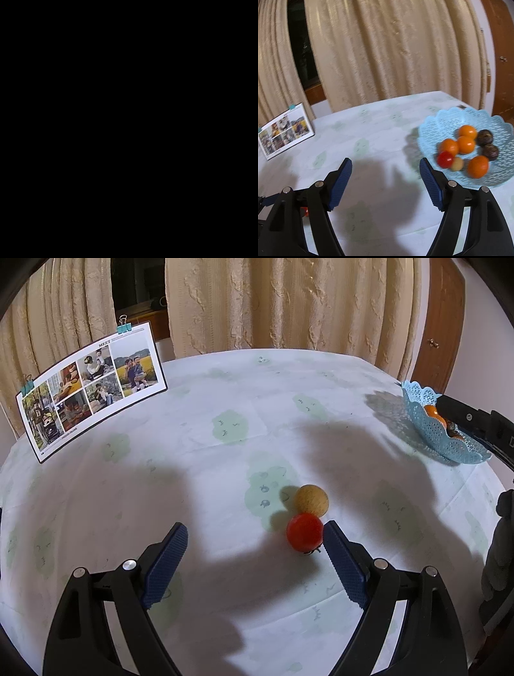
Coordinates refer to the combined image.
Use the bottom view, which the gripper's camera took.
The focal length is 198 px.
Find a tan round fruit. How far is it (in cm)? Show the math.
Pixel: (311, 500)
Edges: (294, 496), (329, 504)
Size in the image = √((329 - 294)² + (504 - 496)²) = 36 px
True size ≈ 2.7 cm
Depth = focal length · true size / size in the image = 198 · 2.7 / 36 = 14.9 cm
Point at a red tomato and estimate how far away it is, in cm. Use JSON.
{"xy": [305, 532], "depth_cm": 12.2}
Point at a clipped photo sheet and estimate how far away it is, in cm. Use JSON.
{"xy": [93, 393], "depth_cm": 23.2}
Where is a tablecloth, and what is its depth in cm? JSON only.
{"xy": [321, 393], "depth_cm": 30.1}
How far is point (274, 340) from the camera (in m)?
0.555
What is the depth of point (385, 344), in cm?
67.2
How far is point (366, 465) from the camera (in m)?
0.190
